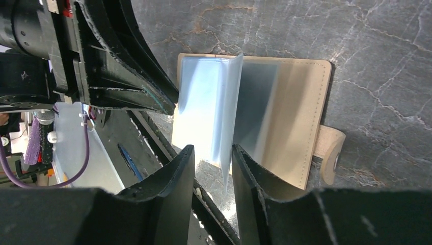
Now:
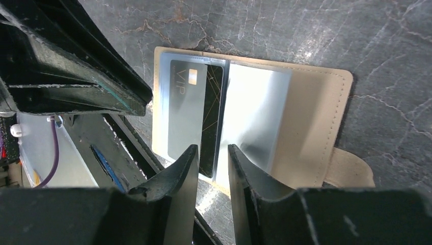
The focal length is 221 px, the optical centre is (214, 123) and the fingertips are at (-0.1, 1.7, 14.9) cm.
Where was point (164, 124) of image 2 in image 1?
[183, 120]
